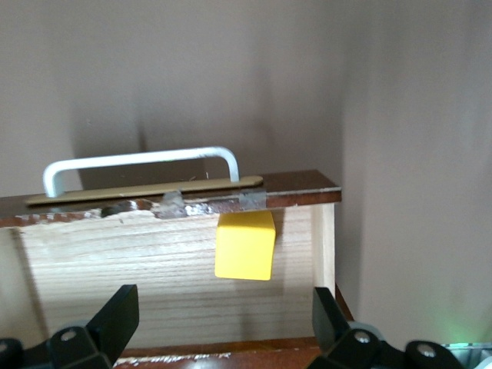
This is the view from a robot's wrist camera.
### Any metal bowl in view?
no

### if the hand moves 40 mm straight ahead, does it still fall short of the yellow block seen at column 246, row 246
yes

